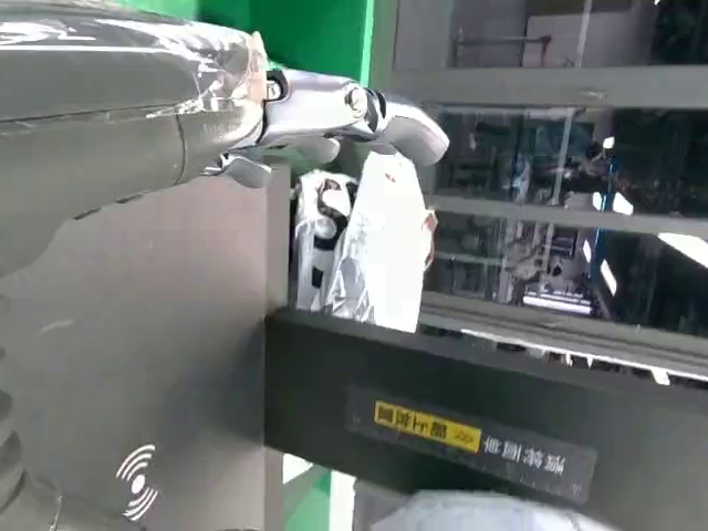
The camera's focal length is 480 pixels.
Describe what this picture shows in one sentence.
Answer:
A robotic hand with metallic fingers reaches over plastic-wrapped packages beside a dark panel with a yellow and grey label, with reflective glass panes in the background.
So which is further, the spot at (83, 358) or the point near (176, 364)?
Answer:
The point near (176, 364).
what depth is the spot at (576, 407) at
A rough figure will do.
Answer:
About 35 cm.
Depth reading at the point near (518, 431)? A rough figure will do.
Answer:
About 37 cm.
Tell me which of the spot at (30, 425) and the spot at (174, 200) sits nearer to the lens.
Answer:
The spot at (30, 425).
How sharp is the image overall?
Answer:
Somewhat soft and blurry
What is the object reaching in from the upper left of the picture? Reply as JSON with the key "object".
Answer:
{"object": "robotic hand"}
